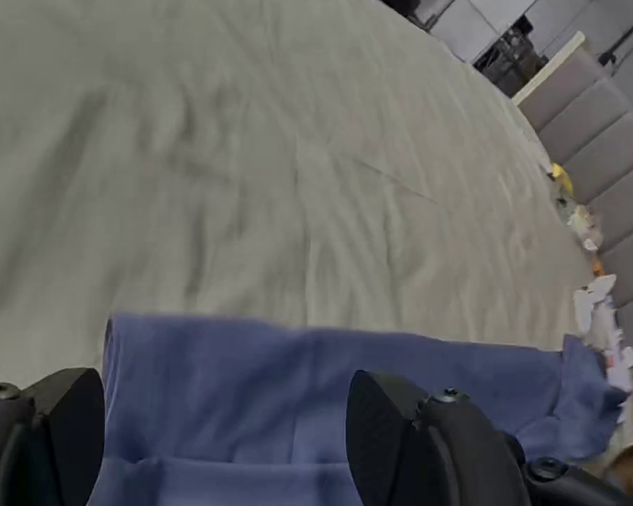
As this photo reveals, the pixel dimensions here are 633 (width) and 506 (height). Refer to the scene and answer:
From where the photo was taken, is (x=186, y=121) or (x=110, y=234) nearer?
(x=110, y=234)

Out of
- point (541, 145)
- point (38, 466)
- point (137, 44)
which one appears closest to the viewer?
point (38, 466)

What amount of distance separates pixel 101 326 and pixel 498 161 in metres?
0.771

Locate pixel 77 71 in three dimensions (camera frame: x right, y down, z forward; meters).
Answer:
(-0.165, -0.127, 0.221)

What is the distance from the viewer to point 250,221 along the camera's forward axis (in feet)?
0.846

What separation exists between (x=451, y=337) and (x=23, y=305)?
329 millimetres

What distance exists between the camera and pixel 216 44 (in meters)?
0.341

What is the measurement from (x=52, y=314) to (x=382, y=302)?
0.229 metres

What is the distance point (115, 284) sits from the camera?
0.179 m

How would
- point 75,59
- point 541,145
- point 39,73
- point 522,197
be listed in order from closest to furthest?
point 39,73
point 75,59
point 522,197
point 541,145

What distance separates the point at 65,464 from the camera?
74mm

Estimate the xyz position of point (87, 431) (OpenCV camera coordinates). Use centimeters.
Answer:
(-6.0, 5.2, 9.1)

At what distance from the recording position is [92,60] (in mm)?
235

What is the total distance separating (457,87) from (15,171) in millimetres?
916

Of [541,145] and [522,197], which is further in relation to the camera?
[541,145]

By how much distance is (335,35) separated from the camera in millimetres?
553

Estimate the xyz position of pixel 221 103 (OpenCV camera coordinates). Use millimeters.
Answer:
(-75, -122, 300)

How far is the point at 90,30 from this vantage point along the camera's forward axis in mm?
248

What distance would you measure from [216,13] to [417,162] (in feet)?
0.976

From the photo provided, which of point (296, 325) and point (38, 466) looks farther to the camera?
point (296, 325)

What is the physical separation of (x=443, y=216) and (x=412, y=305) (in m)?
0.161

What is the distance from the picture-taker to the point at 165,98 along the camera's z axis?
0.263 metres

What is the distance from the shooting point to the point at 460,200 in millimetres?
507
